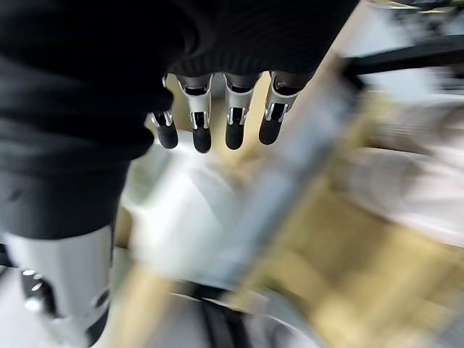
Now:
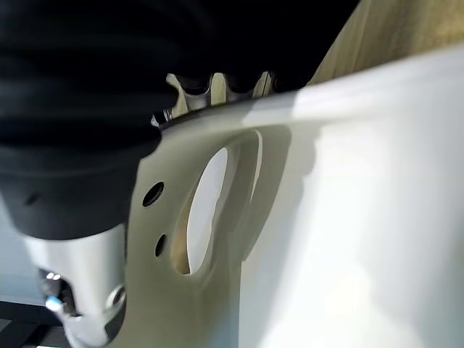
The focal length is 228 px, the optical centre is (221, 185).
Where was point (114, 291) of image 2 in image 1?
on the gripper
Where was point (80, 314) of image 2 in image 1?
on the gripper
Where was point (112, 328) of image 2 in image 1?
on the gripper
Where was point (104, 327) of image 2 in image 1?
on the gripper
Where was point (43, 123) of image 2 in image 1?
on the gripper
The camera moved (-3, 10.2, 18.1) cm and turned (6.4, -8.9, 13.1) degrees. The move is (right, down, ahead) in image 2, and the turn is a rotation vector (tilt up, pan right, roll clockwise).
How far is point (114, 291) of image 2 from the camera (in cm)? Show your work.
Same point in image 1: it moves with the camera, so can't triangulate
Depth ≈ 7.2 cm
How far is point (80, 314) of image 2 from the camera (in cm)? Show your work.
Same point in image 1: it moves with the camera, so can't triangulate
Depth ≈ 6.8 cm
